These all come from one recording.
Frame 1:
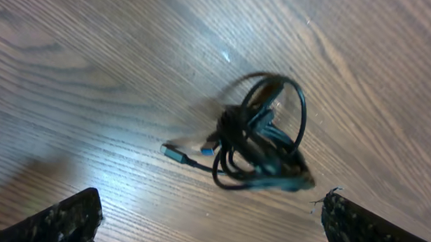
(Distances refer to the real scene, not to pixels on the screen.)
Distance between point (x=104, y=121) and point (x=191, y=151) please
0.094 m
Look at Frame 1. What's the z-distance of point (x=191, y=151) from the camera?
0.252 m
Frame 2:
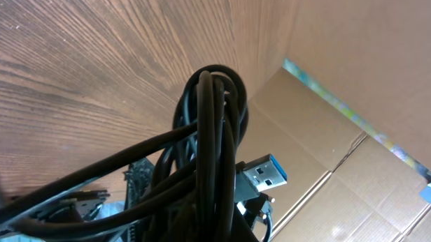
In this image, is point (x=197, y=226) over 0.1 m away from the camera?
no
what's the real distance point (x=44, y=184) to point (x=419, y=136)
0.989 m
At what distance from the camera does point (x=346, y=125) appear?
0.902 m
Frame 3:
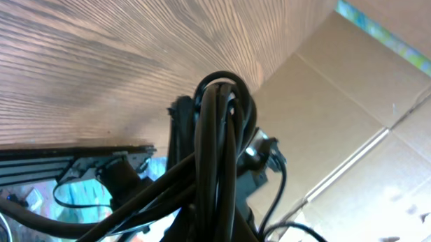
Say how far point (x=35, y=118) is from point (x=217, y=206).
0.318 m
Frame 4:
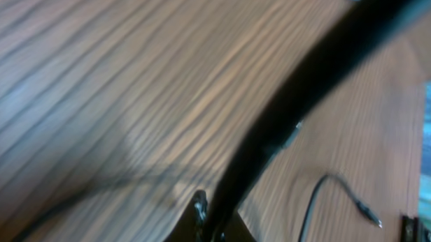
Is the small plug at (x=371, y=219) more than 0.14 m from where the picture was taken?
yes
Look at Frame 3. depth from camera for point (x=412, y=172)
0.761 m
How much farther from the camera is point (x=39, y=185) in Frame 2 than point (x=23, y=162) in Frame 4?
0.274 m
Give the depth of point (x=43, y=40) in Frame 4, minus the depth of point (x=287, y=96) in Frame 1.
-0.133 m
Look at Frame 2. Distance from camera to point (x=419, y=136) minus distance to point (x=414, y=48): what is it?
0.204 m
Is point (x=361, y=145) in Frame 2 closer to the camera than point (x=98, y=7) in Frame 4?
no
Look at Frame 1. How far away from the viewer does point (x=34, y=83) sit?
0.197 m
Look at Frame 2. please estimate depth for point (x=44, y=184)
0.388 m
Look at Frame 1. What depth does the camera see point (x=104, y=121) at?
0.221 m
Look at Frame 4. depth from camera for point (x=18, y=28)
0.115 m
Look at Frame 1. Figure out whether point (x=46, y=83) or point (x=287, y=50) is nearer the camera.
point (x=46, y=83)
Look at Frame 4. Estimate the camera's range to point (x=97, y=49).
0.135 m
